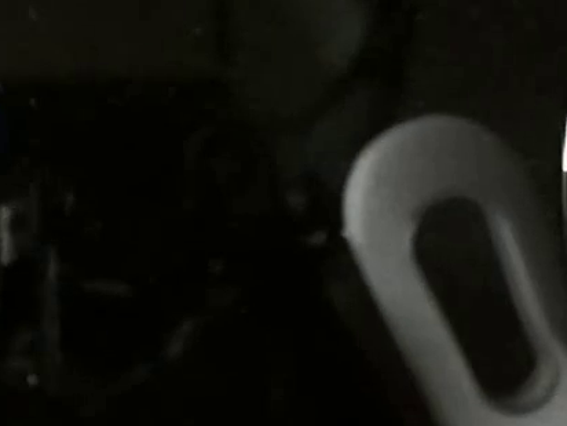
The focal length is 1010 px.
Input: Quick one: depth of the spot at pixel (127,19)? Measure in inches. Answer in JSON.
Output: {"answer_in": 9.6}
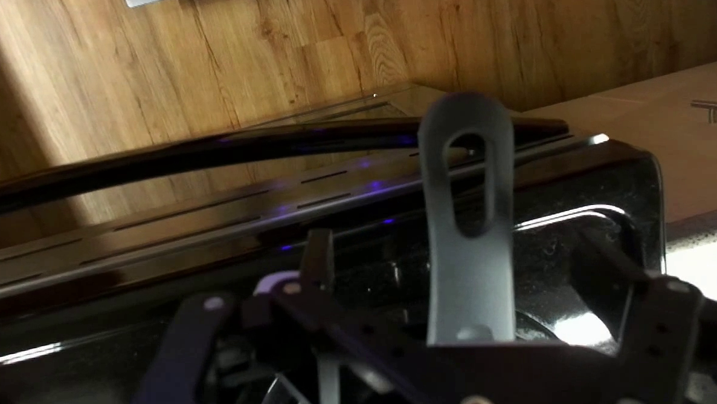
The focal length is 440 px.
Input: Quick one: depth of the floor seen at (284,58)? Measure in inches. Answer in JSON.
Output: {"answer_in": 42.7}
